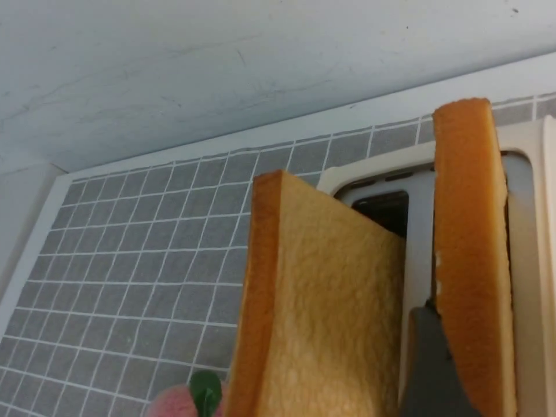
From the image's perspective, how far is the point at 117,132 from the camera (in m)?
0.759

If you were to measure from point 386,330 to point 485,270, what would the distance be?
0.078 metres

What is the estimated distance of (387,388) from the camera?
197 mm

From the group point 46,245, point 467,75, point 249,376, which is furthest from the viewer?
point 46,245

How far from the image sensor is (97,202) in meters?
0.771

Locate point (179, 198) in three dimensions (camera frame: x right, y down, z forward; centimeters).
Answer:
(-11.8, -1.2, 64.4)

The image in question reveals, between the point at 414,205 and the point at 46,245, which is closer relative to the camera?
the point at 414,205

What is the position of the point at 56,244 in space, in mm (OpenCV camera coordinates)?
(-319, 52, 789)

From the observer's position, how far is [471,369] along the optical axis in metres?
0.128

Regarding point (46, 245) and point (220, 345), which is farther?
point (46, 245)

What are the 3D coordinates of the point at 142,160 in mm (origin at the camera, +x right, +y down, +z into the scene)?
(-187, -67, 748)

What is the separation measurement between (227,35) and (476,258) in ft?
1.394

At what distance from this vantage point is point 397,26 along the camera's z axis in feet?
1.446

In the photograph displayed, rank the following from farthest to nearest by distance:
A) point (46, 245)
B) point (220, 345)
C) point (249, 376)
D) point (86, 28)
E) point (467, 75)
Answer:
point (46, 245)
point (86, 28)
point (220, 345)
point (467, 75)
point (249, 376)

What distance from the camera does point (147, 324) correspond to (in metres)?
0.568

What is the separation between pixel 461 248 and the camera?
141mm

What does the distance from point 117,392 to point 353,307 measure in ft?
1.396

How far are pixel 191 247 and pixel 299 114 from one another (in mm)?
191

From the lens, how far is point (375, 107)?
19.83 inches

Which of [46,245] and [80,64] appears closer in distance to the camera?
[80,64]

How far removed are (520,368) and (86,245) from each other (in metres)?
0.661

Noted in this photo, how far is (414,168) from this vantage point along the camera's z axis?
0.227 meters
